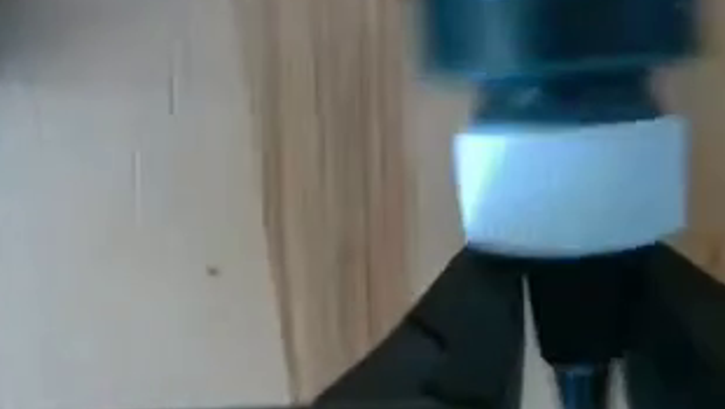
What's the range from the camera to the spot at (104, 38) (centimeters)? 11.5 centimeters
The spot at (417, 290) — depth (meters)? 0.116 meters
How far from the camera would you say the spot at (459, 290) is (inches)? 3.3 inches
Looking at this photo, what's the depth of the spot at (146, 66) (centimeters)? 11.5 centimeters
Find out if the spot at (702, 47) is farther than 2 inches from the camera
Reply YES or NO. YES
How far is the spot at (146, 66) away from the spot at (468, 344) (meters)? 0.068 meters
